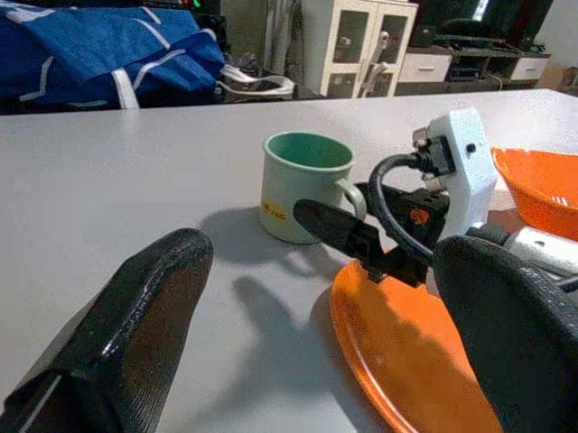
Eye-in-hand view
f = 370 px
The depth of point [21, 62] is 50.1 cm.
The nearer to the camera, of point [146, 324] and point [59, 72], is point [146, 324].
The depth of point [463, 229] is 21.4 cm.
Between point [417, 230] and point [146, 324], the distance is 19.7 cm.
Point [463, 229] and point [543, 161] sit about 33.8 cm from each other.
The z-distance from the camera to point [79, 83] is 50.7 cm.
